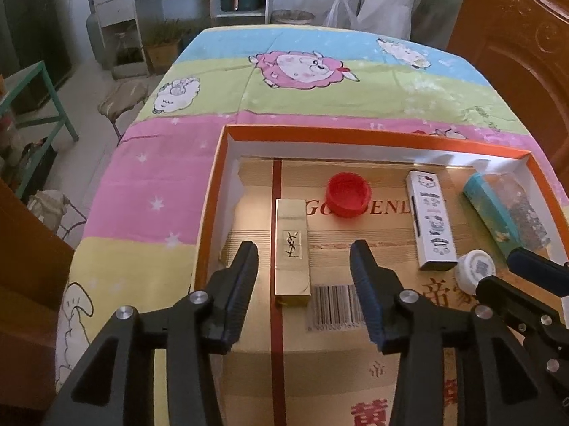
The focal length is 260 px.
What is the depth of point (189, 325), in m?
0.062
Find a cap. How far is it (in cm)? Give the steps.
Pixel: (349, 192)
Opposite edges: (326, 191), (370, 198)
Apparent size = √((370 - 326)² + (198 - 191)²) = 45 px
Actual size ≈ 3.0 cm
Distance from the camera = focal length · actual size / apparent size = 260 · 3.0 / 45 = 17.3 cm
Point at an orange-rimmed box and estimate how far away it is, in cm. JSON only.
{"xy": [274, 360], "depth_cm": 11.0}
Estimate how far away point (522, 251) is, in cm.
12.2
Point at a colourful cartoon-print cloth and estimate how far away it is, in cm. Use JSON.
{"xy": [236, 75], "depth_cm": 27.9}
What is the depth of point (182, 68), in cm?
28.8
